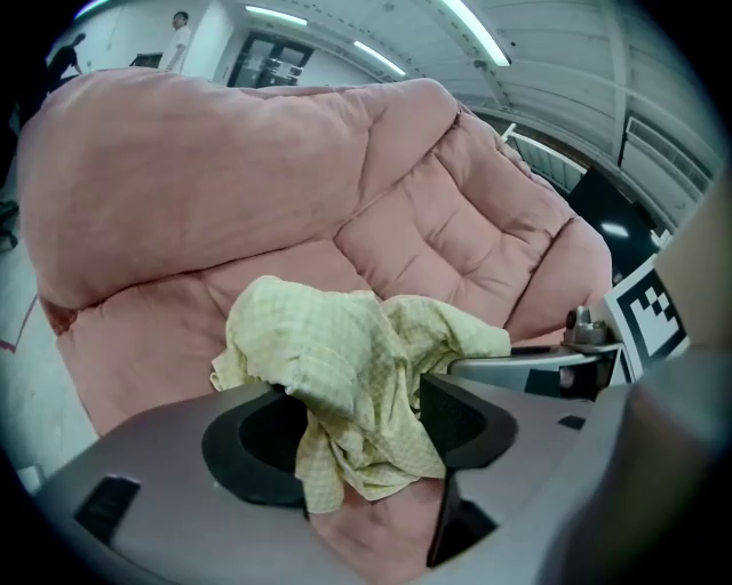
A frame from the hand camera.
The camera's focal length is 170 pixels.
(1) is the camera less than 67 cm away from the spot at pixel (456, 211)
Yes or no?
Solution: yes
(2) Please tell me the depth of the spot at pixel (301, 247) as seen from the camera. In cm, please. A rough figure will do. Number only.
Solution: 23
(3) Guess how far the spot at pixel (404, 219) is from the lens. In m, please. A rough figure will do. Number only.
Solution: 0.29
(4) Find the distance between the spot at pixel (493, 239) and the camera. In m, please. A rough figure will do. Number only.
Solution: 0.29
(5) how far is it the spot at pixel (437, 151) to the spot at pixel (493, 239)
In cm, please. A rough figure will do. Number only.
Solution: 21
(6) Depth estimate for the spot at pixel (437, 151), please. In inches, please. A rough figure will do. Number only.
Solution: 11
